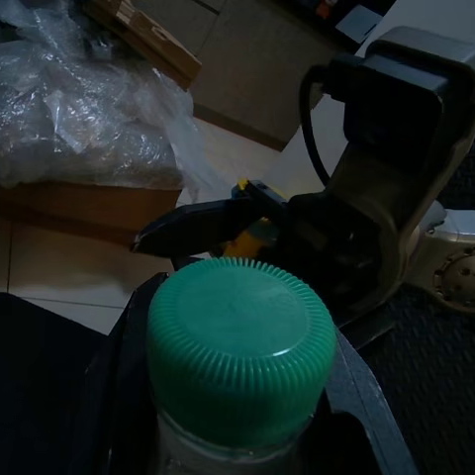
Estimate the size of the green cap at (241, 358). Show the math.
Real size ≈ 3.2 cm
Endpoints: (241, 259), (241, 447)
Size in the image = 447 - 259 = 188 px
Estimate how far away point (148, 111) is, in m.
0.997
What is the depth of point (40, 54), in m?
0.843
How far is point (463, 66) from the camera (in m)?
0.154
